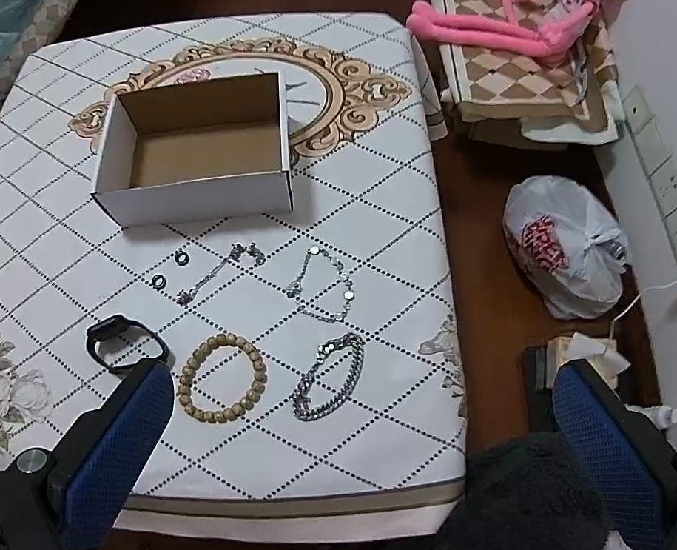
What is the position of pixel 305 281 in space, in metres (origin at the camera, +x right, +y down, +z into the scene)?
(-0.030, 0.006, 0.409)

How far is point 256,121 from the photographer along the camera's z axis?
1.532 ft

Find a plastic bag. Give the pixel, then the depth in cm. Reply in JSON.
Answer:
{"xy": [562, 239], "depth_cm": 71.2}

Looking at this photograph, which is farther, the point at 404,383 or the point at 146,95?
the point at 146,95

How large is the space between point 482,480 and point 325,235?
0.266 metres

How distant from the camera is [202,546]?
700 millimetres

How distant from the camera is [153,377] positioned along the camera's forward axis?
105 millimetres

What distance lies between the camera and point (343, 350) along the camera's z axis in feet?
1.272

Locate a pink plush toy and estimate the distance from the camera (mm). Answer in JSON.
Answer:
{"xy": [564, 32], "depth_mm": 688}

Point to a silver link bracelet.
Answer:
[328,376]

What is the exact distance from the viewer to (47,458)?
7.1cm

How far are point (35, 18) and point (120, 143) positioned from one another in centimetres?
43.3

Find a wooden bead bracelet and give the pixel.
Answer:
(220, 376)

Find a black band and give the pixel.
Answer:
[121,343]

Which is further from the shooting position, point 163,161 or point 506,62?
point 506,62

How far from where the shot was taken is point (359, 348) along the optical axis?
386mm

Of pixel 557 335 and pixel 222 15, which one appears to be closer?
pixel 557 335

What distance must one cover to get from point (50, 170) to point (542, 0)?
1018 millimetres

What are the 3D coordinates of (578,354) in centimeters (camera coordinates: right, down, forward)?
(41.8, 14.9, 71.8)

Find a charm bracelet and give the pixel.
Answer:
(323, 283)

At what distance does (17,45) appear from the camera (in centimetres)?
52.6

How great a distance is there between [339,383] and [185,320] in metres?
0.147

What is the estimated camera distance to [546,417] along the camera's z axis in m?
0.757
